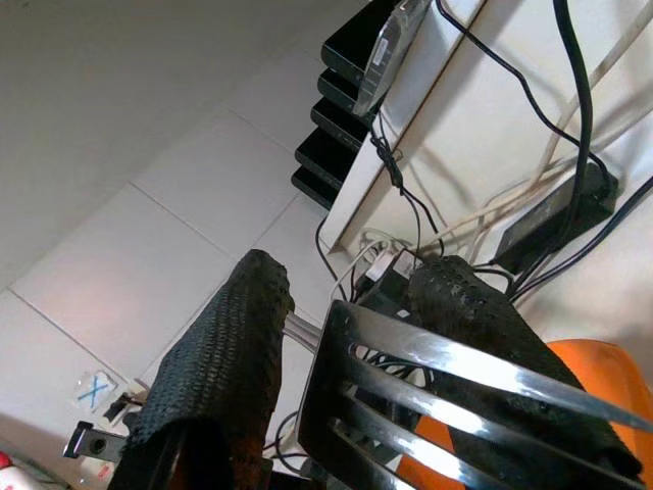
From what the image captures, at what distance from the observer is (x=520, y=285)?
1.417ft

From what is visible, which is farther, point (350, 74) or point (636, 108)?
point (350, 74)

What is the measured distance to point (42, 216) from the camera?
2.697 feet

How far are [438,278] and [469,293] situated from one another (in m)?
0.010

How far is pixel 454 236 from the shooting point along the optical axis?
0.604m

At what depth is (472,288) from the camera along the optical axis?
0.254 ft

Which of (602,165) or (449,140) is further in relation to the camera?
(449,140)

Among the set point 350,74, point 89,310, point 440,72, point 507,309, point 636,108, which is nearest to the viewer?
point 507,309

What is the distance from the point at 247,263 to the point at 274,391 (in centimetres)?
2.8

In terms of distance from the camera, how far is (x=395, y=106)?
46.6 cm

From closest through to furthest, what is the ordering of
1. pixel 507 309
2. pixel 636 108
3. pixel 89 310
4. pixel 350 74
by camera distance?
pixel 507 309 < pixel 636 108 < pixel 350 74 < pixel 89 310

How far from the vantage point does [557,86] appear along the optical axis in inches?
14.54

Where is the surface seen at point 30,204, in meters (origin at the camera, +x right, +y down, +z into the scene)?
(-0.609, -0.069, 0.825)

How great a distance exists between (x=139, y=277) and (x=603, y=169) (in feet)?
2.587

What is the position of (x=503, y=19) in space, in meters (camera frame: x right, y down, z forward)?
(0.156, -0.194, 0.358)

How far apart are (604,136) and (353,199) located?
0.379 m

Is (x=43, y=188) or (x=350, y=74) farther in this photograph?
(x=43, y=188)

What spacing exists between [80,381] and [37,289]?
203 millimetres

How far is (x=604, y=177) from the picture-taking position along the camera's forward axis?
1.217 feet

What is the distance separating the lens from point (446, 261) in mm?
90

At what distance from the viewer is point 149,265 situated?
2.709 ft

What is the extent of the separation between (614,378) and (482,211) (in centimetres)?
36.4

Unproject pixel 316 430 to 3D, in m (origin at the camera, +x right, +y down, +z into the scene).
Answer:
(-0.002, 0.034, 0.072)
